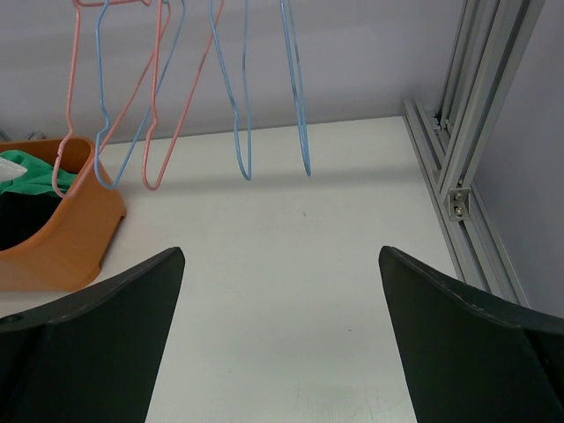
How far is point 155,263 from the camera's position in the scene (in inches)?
4.79

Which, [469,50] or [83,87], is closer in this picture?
[469,50]

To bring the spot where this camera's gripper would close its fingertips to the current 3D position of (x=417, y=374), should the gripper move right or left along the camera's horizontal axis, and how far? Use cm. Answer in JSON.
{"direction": "right", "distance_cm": 4.5}

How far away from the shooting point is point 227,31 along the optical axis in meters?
0.721

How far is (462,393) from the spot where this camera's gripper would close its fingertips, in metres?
0.084

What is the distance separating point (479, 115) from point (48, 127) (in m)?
1.041

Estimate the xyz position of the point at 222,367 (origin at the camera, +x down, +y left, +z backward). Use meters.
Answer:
(0.226, 0.091, -0.512)

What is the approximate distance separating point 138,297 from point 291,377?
438 mm

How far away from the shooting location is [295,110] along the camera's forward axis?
2.831ft

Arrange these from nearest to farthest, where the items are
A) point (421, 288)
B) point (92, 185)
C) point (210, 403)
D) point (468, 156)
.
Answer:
point (421, 288), point (210, 403), point (468, 156), point (92, 185)

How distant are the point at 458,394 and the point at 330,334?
1.500 ft

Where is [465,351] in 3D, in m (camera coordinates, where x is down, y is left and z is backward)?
(0.032, -0.044, -0.081)

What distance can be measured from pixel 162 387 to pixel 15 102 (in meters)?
0.842

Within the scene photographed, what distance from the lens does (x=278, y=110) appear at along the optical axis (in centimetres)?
86.5

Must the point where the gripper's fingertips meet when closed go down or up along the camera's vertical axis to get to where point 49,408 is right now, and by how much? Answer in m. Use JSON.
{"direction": "down", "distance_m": 0.022}

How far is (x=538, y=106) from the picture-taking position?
1.578 feet

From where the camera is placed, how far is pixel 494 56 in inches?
15.69

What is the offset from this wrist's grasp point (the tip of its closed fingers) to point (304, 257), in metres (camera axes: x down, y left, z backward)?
(0.057, -0.040, -0.465)

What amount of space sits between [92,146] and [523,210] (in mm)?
745

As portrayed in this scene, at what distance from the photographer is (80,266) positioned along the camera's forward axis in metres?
0.607

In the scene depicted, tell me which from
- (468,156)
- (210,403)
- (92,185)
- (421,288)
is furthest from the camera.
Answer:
(92,185)

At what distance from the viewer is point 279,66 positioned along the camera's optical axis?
776mm

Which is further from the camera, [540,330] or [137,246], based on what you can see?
[137,246]

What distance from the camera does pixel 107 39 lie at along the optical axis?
2.440 feet

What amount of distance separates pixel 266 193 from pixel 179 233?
0.644 ft

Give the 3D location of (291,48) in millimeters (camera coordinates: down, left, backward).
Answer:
(-364, -18, -741)

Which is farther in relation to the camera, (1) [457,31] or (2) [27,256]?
(1) [457,31]
